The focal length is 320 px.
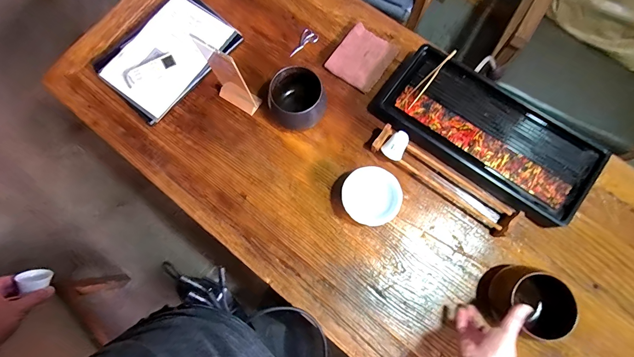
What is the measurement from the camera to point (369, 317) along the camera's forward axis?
0.688 meters

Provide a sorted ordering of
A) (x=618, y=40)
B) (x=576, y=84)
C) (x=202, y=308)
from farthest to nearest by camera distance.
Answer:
1. (x=576, y=84)
2. (x=618, y=40)
3. (x=202, y=308)

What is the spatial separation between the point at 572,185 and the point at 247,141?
71.7 cm

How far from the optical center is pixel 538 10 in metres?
0.907

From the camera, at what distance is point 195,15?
0.821m

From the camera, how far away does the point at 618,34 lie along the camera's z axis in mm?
1083

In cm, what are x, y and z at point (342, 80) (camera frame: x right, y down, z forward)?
(6.3, -24.1, 79.0)

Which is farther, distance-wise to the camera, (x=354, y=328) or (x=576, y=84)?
(x=576, y=84)

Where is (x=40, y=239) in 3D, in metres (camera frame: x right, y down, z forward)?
(-1.231, 0.272, 1.439)

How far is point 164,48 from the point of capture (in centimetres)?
80.0

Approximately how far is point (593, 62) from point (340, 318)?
127.4cm

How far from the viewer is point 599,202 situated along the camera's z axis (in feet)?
2.375

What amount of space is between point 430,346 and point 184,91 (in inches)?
31.73

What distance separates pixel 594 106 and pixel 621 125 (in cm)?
11.1

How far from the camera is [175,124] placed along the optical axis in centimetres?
79.1

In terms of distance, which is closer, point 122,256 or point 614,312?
point 614,312

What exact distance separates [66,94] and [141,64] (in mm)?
210

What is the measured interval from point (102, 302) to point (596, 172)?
1607 millimetres

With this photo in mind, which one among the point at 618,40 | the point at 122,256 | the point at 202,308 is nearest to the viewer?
the point at 202,308

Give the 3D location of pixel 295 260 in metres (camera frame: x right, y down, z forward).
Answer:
(-0.048, 0.182, 0.720)

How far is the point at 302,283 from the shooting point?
2.330 feet

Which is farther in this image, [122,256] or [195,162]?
[122,256]

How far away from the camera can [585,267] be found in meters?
0.687
